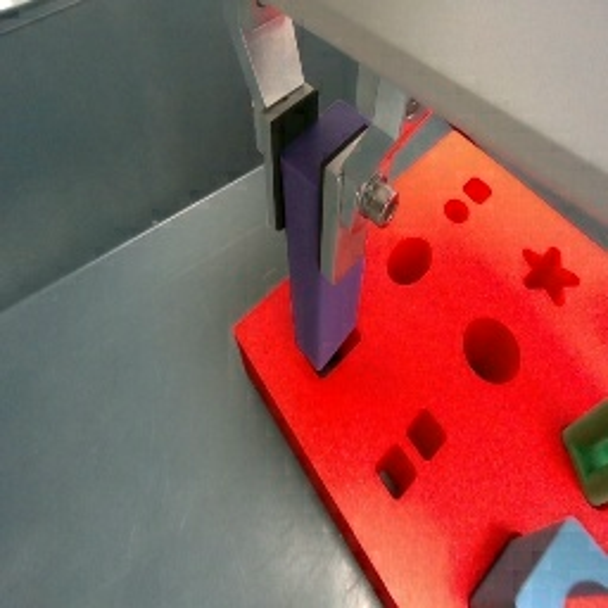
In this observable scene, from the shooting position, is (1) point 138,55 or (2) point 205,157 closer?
(1) point 138,55

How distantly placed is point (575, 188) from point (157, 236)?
343 millimetres

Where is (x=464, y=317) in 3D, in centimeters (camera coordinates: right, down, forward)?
(11.0, 0.7, 24.3)

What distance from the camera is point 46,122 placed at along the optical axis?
0.278 m

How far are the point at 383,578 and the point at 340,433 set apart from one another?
59mm

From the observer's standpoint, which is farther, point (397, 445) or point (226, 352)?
point (226, 352)

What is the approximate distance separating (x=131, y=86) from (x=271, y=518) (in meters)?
0.268

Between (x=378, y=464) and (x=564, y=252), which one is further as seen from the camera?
(x=564, y=252)

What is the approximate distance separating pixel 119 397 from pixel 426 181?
0.894 feet

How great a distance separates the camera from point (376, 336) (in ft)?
0.792

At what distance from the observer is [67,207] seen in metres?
0.312

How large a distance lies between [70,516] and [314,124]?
25.6 centimetres

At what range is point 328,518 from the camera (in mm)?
245

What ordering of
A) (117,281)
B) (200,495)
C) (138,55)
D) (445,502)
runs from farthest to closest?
(117,281)
(138,55)
(200,495)
(445,502)

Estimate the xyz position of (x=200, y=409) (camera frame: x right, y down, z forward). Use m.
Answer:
(-0.073, 0.060, 0.280)

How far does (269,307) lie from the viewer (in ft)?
0.835

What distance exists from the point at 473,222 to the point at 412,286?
0.220ft

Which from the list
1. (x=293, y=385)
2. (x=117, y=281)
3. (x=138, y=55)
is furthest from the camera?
(x=117, y=281)

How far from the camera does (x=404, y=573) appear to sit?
18.7 centimetres

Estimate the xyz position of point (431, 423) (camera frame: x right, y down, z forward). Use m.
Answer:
(0.081, 0.054, 0.223)

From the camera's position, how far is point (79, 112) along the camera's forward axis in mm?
285

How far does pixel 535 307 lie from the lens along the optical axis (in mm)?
243

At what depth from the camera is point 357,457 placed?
21.1 centimetres
